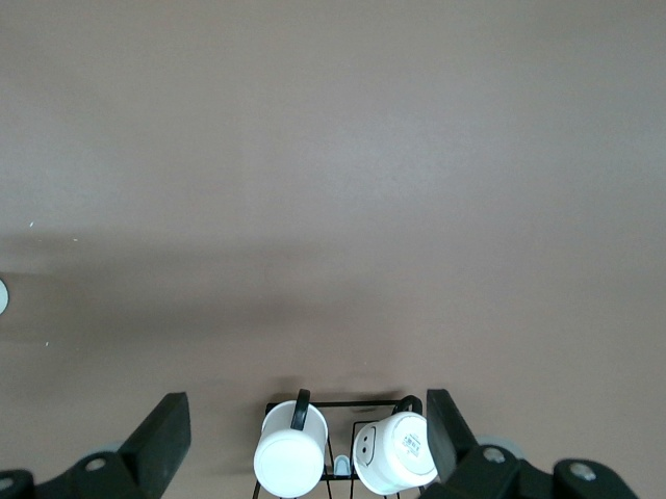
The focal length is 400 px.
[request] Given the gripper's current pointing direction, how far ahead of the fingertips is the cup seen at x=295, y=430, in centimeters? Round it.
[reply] 31 centimeters along the approach axis.
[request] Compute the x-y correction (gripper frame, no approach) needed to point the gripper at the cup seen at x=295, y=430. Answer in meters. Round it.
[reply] Move 0.04 meters left and 0.20 meters down.
